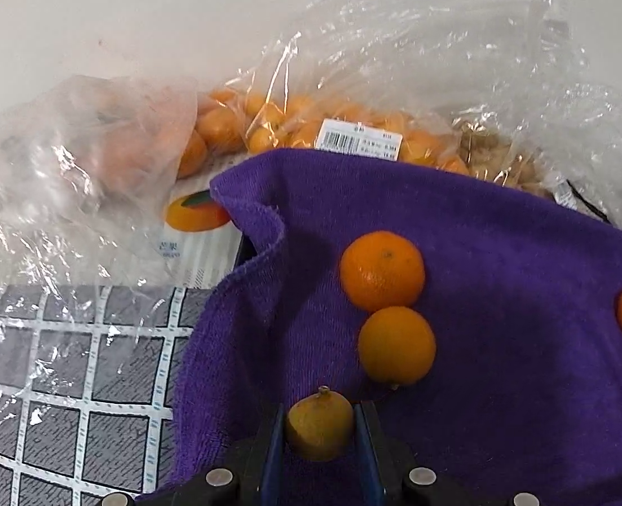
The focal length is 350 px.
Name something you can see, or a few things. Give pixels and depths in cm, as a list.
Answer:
- small yellowish-green fruit (319, 425): 9.7 cm
- purple towel (494, 281): 19.2 cm

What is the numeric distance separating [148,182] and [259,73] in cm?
12.4

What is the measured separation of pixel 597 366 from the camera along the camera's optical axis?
0.16 m

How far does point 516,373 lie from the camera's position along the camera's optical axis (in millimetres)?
152

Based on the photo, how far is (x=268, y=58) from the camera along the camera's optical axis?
0.766 ft

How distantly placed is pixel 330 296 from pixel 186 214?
109 mm

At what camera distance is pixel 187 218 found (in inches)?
8.34

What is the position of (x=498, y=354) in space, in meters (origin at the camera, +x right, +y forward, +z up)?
(0.100, 0.159, -0.050)

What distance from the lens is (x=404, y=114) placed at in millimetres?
256

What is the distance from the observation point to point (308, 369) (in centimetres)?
14.8

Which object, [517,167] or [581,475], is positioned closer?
[581,475]

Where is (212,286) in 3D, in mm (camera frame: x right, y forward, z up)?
(-52, 178, -16)

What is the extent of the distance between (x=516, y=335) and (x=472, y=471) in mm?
84

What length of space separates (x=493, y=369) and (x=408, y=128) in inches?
7.07

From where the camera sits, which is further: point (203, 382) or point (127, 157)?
point (127, 157)

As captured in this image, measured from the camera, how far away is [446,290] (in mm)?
183

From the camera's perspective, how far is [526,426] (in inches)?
5.24

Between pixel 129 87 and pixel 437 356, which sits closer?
pixel 437 356
